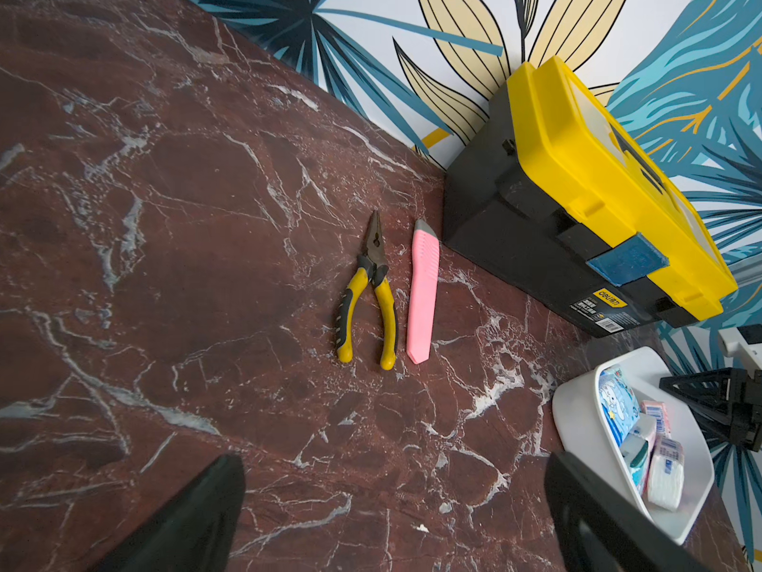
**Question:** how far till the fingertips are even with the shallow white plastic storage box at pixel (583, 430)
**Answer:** About 174 mm, forward only.

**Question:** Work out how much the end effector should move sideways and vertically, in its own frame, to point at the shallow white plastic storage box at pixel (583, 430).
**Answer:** Shift 200 mm to the right and 193 mm down.

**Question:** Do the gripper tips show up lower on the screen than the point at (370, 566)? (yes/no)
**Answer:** No.

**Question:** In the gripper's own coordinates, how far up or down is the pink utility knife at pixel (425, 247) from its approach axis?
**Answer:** In the gripper's own frame, the vertical correction needed to align with the pink utility knife at pixel (425, 247) is 38 mm down.

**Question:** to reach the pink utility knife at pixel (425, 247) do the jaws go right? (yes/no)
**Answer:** yes

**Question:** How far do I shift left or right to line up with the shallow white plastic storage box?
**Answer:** I'd say 200 mm to the right.

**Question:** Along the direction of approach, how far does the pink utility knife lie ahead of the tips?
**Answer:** About 273 mm, forward only.

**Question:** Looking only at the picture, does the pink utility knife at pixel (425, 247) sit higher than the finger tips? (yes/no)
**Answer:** Yes.

